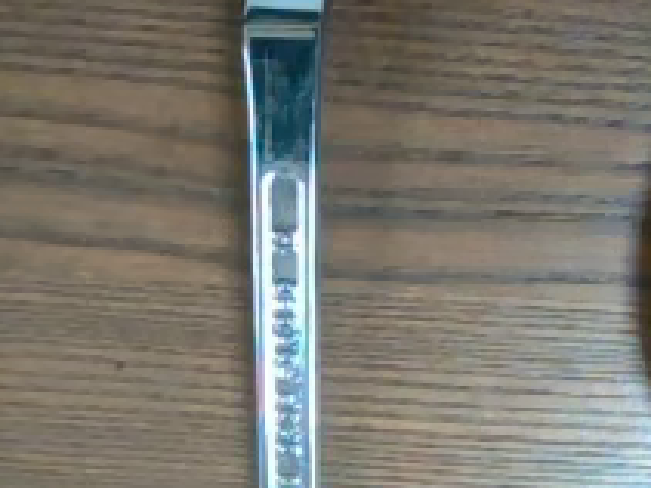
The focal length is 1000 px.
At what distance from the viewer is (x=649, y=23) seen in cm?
14.8

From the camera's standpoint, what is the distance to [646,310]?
0.532 ft

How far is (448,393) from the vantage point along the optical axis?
17.0cm

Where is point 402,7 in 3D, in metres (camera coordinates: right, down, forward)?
(0.012, -0.035, 0.150)

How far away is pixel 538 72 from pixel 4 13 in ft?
0.271

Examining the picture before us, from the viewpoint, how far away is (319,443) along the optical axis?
17.5 centimetres

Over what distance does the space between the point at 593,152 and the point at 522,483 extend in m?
0.060

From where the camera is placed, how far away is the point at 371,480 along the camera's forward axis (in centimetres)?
17.8

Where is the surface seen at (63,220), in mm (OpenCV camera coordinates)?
(-43, -4, 167)

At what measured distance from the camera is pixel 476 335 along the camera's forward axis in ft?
0.546

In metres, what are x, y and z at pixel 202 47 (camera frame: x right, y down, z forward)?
(-0.019, -0.030, 0.155)

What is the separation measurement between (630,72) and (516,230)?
30 millimetres

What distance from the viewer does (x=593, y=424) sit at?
17.0 centimetres

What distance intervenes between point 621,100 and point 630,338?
40 mm

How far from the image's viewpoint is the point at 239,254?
0.545 ft

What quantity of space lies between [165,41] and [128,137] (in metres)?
0.017

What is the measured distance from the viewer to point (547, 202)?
0.158 meters

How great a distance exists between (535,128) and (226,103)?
48 millimetres
